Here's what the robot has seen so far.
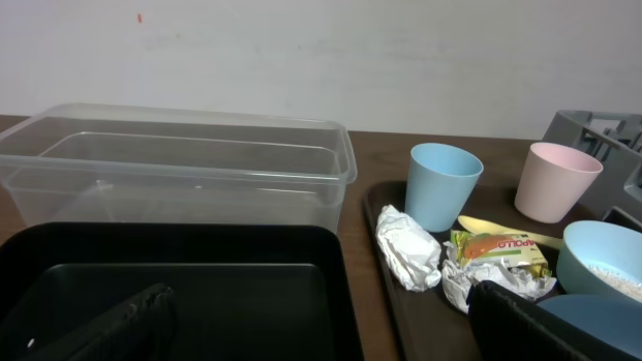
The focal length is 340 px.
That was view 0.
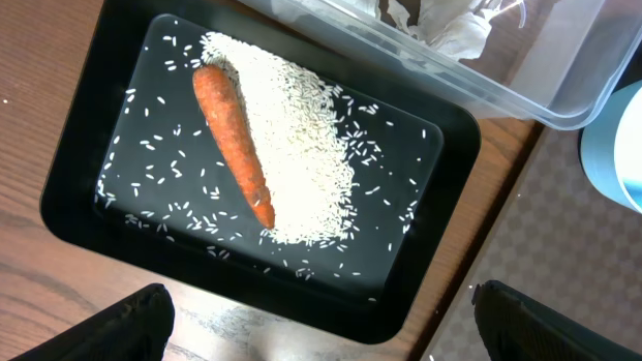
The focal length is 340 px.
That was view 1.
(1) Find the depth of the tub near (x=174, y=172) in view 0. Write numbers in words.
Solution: twenty-seven centimetres
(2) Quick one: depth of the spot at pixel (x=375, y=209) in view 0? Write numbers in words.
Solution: forty-one centimetres
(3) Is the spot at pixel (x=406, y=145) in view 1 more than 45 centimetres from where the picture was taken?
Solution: no
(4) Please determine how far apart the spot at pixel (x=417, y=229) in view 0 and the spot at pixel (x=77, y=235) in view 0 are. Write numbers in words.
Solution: thirty-one centimetres
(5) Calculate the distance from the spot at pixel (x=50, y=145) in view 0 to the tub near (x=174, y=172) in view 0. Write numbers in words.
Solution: nineteen centimetres
